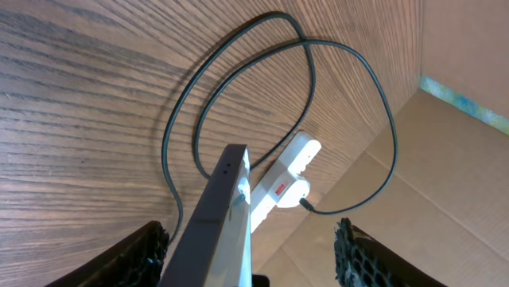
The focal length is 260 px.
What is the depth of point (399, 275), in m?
0.062
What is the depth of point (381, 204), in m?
0.664
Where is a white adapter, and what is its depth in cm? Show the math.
Pixel: (281, 187)
Endpoints: (266, 172), (300, 198)
Apparent size = √((300 - 266)² + (198 - 172)²) = 43 px
Real size ≈ 6.4 cm
Depth = focal length × real size / apparent size = 260 × 6.4 / 43 = 38.7 cm
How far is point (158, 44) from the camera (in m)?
0.172
